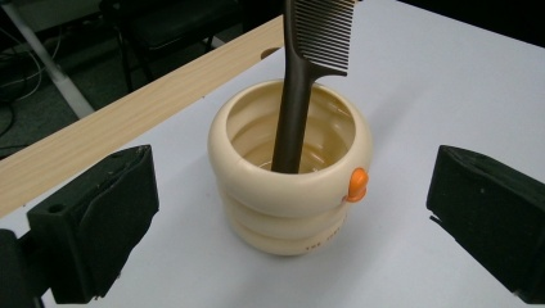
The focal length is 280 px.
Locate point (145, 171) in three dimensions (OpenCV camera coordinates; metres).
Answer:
(-0.039, 0.005, 0.085)

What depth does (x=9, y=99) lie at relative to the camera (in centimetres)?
129.0

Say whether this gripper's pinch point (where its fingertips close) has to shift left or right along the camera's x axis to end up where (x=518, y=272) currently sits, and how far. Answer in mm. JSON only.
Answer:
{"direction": "right", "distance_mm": 47}

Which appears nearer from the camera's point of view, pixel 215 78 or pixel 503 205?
pixel 503 205

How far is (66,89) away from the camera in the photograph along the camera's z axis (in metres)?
1.27

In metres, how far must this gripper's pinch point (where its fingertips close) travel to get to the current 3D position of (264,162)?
0.14

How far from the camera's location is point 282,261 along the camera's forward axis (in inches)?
8.42

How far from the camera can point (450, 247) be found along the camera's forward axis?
22.1 centimetres

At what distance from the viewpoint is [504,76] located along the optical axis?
35.9cm

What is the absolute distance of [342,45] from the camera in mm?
190

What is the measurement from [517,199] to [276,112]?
0.555 ft

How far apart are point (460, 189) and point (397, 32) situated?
42.1cm

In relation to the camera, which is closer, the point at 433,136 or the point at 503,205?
the point at 503,205

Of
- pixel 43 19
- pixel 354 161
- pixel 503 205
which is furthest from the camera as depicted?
pixel 43 19

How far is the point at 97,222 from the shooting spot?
6.4cm

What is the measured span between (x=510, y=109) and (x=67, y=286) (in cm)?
42.0

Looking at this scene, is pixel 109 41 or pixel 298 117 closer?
pixel 298 117

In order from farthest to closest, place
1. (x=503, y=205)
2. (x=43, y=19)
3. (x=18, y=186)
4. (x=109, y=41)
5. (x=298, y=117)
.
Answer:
(x=109, y=41), (x=43, y=19), (x=18, y=186), (x=298, y=117), (x=503, y=205)

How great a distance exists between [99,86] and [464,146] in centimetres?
151.5

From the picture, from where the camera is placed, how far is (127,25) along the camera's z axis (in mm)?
879

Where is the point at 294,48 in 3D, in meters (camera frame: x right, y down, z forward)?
(0.014, -0.065, 0.171)

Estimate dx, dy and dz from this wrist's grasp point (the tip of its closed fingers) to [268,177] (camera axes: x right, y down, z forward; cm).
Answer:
(-1.2, 0.5, 3.3)

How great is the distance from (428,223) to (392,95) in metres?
0.17

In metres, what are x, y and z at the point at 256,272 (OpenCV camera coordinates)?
(-0.012, 0.089, 0.208)

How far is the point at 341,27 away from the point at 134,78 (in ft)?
4.58

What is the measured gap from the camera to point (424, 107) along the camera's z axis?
0.32m

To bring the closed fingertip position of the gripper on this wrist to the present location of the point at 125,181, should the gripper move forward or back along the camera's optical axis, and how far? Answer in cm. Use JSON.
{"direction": "back", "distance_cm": 3.9}
